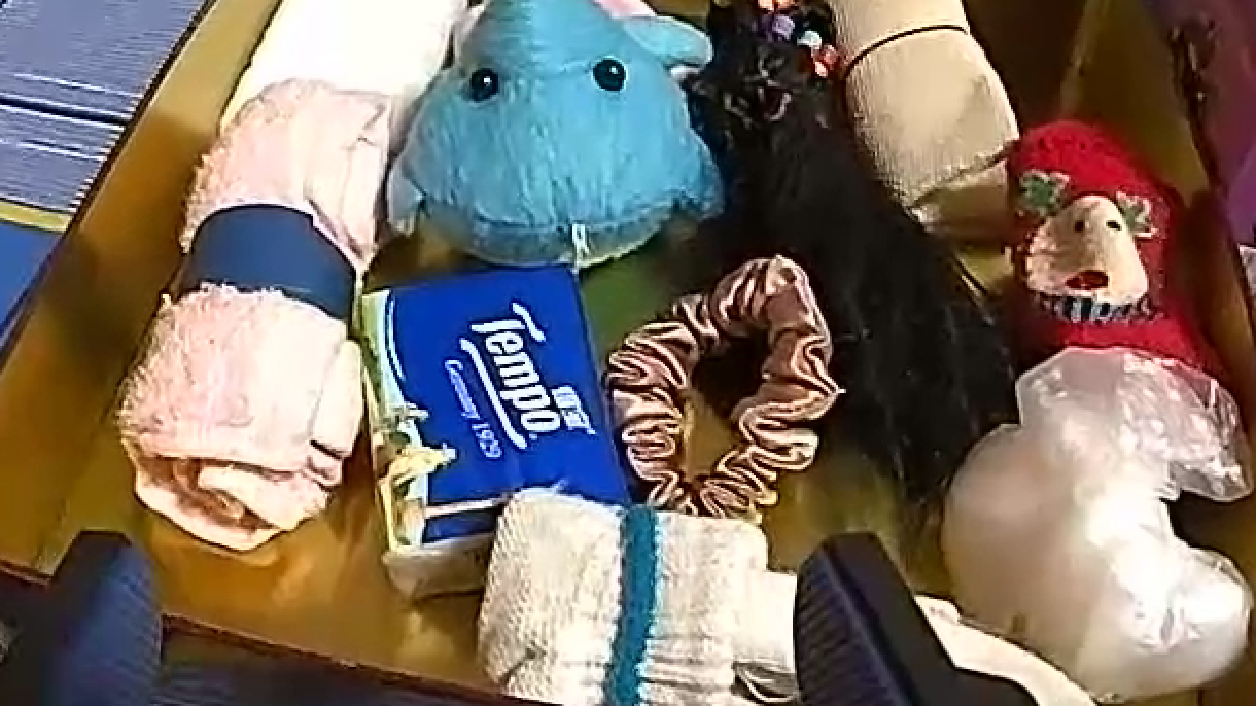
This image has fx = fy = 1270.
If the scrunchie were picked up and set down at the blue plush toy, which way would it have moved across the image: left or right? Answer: Left
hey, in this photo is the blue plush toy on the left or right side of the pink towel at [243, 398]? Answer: Right
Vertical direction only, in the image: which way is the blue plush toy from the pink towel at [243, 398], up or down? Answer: Up
